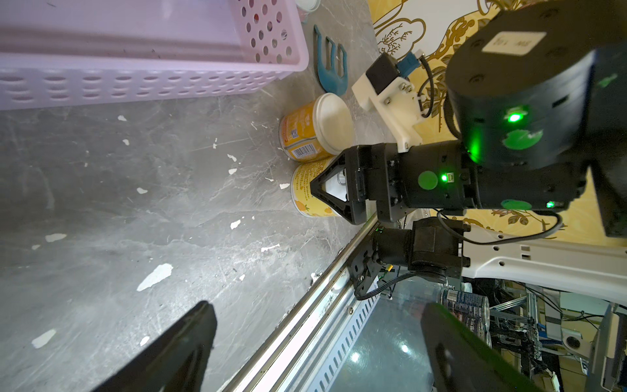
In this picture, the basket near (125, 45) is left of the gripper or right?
left
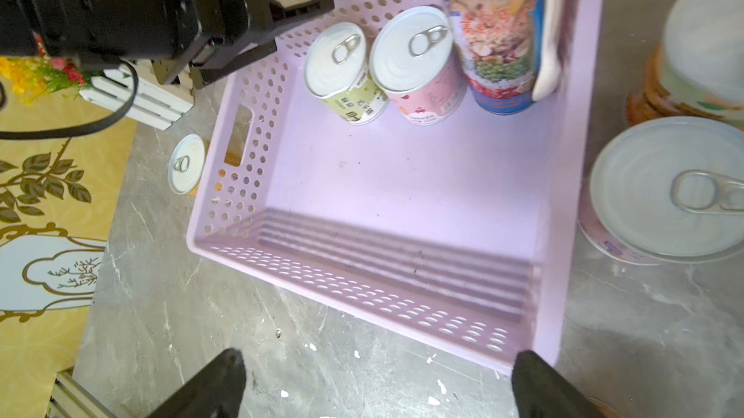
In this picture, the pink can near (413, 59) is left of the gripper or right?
right
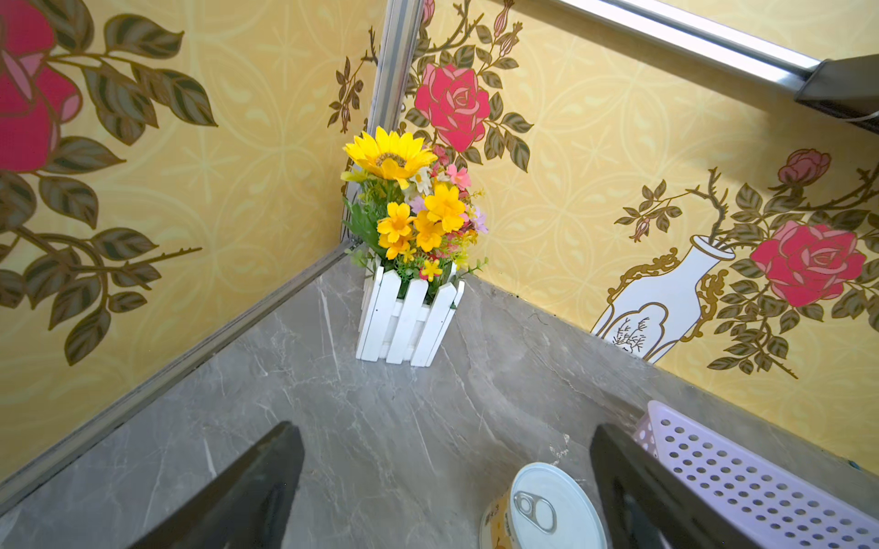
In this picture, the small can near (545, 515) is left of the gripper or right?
right
